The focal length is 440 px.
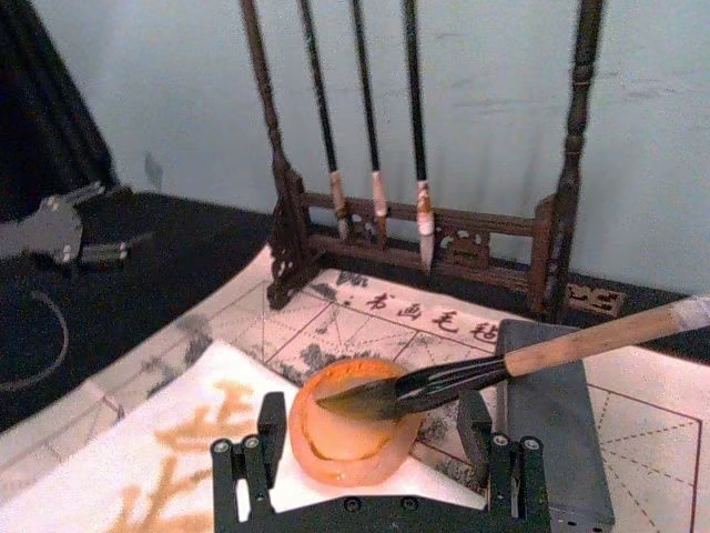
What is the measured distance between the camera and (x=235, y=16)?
0.52 metres

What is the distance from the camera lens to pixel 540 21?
1.126 feet

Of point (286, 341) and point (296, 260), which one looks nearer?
point (286, 341)

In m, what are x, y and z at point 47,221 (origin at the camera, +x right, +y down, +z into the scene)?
(-0.269, -0.040, 0.381)

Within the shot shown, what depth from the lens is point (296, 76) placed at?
1.695 feet

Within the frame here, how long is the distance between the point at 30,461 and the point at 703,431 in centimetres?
47.4

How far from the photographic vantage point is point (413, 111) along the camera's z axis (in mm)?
304

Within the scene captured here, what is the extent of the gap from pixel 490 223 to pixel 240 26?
409mm

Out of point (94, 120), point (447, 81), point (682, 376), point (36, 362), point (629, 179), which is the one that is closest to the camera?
point (682, 376)

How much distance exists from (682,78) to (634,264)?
0.16 meters

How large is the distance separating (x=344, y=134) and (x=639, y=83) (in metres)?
0.30

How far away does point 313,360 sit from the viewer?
0.38 m

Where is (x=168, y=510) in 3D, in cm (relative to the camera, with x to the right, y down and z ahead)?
(-12.0, 15.9, 28.2)

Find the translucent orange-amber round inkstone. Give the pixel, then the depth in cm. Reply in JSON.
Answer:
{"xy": [346, 439], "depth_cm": 28.9}

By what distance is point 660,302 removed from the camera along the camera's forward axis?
37.4 cm

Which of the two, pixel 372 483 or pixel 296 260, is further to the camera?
pixel 296 260

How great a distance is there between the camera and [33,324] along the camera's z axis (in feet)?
1.66

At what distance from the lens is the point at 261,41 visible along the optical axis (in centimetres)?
35.9
